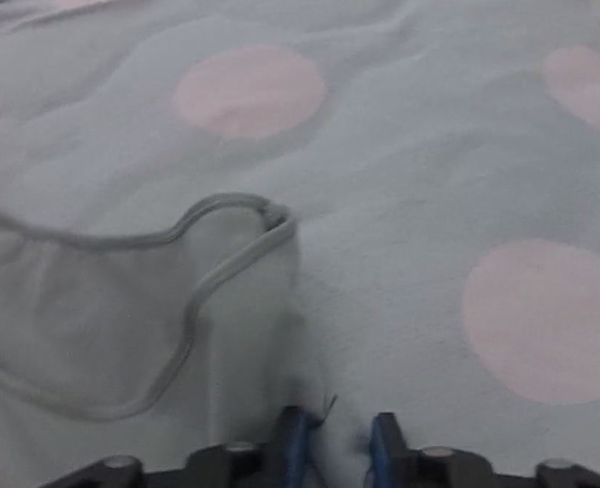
Prompt: Length of the straight line joining the surface at <410, 186> and the surface at <349, 65>? (in inches)
Response: 3.5 in.

Prompt: Can you tell me whether the surface at <349, 65> or the surface at <377, 272> is closer to the camera?
Response: The surface at <377, 272>.

Prompt: please estimate depth for the surface at <410, 186>
(in inches)
Response: 9.2 in.

Prompt: How far back from the lens is the surface at <335, 168>? (in inches)
Response: 9.6 in.

Prompt: Let me know the depth of the surface at <588, 424>. (in inches)
Response: 6.6 in.

Prompt: depth from camera for the surface at <478, 79>
(in inches)
Response: 10.7 in.

Prompt: Guess how far the surface at <168, 178> is from the lens. (in inches)
Response: 9.7 in.

